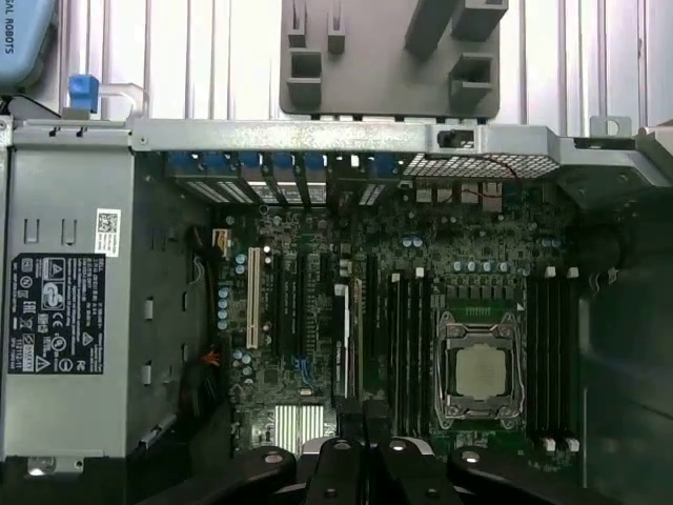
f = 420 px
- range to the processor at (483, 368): 361 mm
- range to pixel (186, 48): 393 mm
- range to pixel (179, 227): 294 mm
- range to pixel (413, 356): 366 mm
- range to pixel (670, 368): 270 mm
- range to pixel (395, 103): 391 mm
